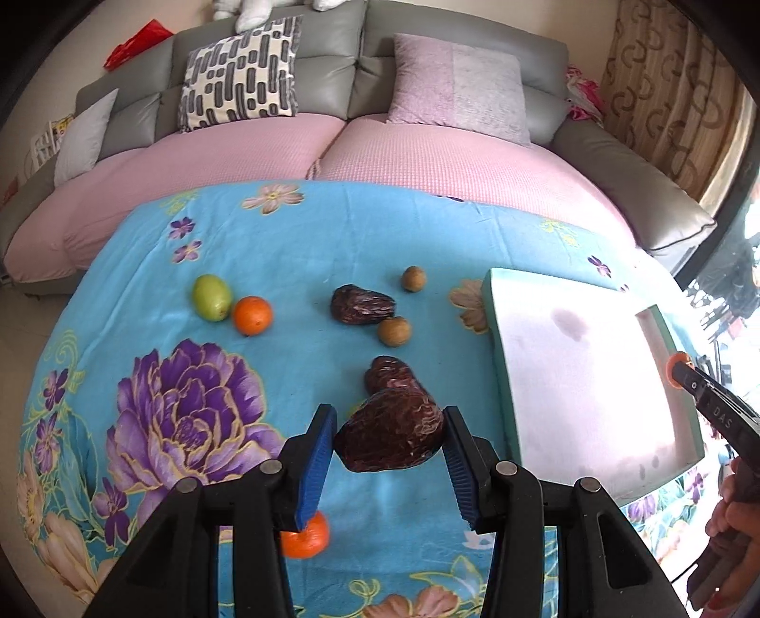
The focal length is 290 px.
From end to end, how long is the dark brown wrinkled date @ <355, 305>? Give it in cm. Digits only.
5.1
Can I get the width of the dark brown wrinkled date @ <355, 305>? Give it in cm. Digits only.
3.0
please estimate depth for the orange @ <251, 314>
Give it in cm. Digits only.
21.8
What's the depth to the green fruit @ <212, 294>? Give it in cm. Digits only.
22.1
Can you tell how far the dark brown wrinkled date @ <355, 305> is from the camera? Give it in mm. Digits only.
228
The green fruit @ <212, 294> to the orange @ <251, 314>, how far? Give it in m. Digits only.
0.047
